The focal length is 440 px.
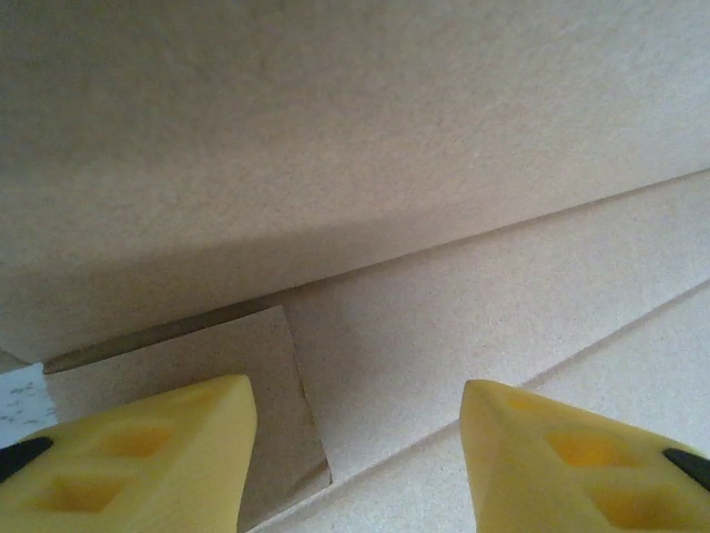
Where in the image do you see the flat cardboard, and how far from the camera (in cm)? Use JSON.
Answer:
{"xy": [444, 300], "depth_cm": 12.5}

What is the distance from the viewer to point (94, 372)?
82mm

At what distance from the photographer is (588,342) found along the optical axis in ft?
0.515

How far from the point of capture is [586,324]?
0.156 meters

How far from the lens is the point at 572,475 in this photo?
58 millimetres

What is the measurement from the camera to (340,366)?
0.351ft

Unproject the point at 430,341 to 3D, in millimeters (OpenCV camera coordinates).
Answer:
(22, 21, 121)

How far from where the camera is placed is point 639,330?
0.571 ft

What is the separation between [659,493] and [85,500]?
0.078 m

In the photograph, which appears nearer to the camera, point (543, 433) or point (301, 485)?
point (543, 433)

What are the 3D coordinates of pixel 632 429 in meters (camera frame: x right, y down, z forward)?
(0.045, 0.027, 0.070)

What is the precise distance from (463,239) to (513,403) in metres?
0.062

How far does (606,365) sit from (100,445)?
166 mm

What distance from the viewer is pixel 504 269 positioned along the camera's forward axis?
0.138 m

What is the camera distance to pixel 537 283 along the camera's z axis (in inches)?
5.68

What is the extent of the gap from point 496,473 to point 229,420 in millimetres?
48

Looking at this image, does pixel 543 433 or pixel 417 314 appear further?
pixel 417 314

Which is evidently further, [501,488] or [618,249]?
[618,249]
